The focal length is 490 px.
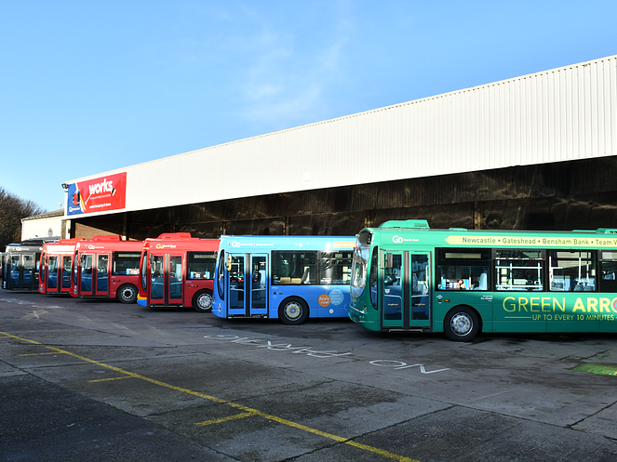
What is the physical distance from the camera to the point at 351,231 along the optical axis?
26.6 metres

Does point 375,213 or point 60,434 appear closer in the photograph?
point 60,434

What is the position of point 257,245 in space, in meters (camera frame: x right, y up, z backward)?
(-1.71, -0.50, -16.34)

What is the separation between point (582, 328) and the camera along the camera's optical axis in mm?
12895

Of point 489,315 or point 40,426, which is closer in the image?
point 40,426

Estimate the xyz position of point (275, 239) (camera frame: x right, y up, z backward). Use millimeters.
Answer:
(-1102, -284, -16505)

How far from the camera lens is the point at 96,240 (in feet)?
80.2

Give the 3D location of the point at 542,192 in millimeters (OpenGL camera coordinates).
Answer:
(9267, 1513, -19316)

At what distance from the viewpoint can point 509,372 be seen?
9.06 m

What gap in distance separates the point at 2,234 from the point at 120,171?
136 feet

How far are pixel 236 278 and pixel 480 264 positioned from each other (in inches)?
302

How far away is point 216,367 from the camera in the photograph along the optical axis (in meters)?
9.14

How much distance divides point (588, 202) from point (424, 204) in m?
6.79

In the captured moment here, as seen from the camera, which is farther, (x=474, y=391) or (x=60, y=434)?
(x=474, y=391)

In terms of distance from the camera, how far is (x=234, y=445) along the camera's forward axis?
5062 millimetres

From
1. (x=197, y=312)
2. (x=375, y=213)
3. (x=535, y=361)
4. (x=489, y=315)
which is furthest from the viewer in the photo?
(x=375, y=213)

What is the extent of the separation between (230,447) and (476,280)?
376 inches

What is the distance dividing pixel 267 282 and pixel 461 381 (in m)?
8.89

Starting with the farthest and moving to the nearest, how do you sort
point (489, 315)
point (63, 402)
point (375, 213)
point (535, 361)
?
point (375, 213) → point (489, 315) → point (535, 361) → point (63, 402)

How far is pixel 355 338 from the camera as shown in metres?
13.2

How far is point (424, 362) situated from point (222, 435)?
5.73 m

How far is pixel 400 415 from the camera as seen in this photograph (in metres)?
6.18

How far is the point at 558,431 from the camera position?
5.64 meters
